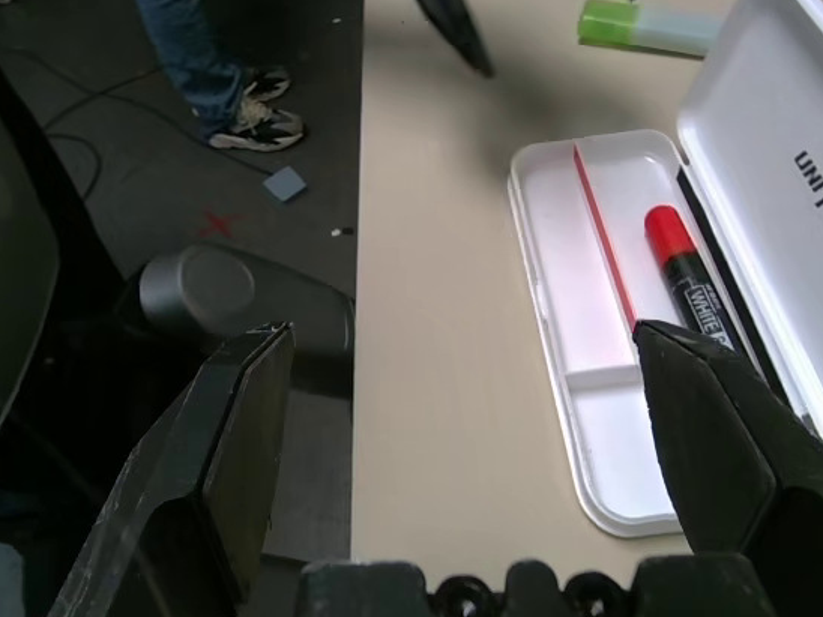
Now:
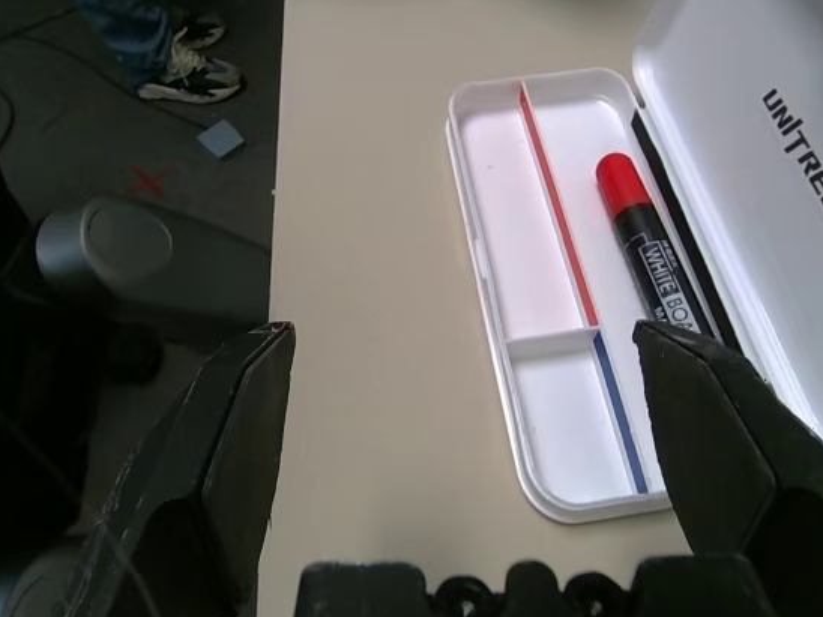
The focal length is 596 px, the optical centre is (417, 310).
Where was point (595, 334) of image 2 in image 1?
hidden
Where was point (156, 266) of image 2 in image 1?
[242, 305]
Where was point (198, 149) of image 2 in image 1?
[264, 193]
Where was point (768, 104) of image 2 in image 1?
[799, 164]
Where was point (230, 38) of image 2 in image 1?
[294, 90]
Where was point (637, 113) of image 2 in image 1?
[682, 169]
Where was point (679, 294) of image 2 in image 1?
[722, 333]
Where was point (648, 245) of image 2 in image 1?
[693, 289]
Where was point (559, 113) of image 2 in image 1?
[610, 169]
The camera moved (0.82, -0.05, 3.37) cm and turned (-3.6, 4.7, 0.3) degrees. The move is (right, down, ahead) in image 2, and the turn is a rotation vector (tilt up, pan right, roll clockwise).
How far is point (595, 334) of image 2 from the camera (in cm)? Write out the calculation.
Same point in image 1: hidden, so can't triangulate
Depth by eye ~ 21.8 cm
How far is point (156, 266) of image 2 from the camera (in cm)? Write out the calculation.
Same point in image 1: (242, 305)
Lens distortion: small
With the camera's turn undone = (242, 305) rotated by (3.6, -4.7, -0.3) degrees = (187, 268)
Parallax in x = 187 - 156 = 31 px
Pixels from centre = 187 - 417 = -230 px
Depth = (focal length * move right - pixels from centre * move ahead) / parallax = (596 * 0.82 - (-230) * 3.37) / 31 = (488.72 - (-775.1)) / 31 = 1263.82 / 31 = 40.8 cm
